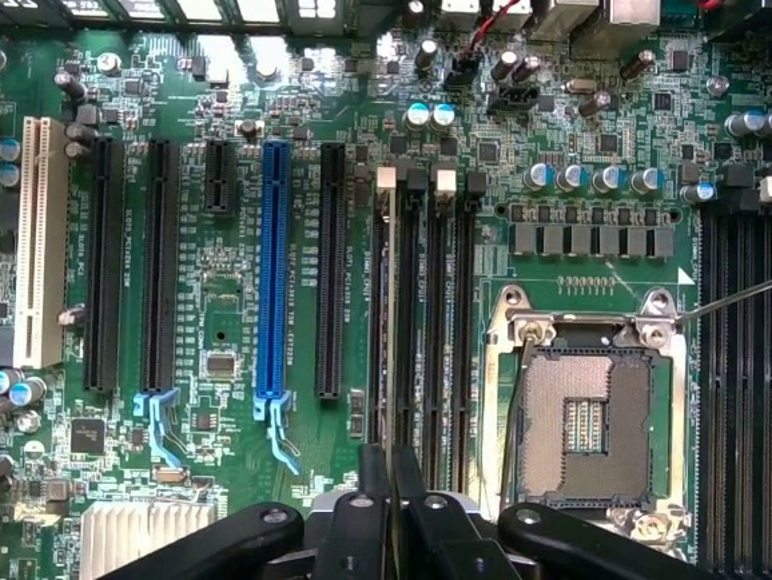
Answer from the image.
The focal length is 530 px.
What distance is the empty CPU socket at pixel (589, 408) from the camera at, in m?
0.194 m

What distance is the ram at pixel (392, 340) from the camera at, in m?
0.192 m

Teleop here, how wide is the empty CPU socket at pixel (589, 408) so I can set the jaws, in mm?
47 mm

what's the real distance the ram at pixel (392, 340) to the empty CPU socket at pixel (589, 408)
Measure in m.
0.079 m

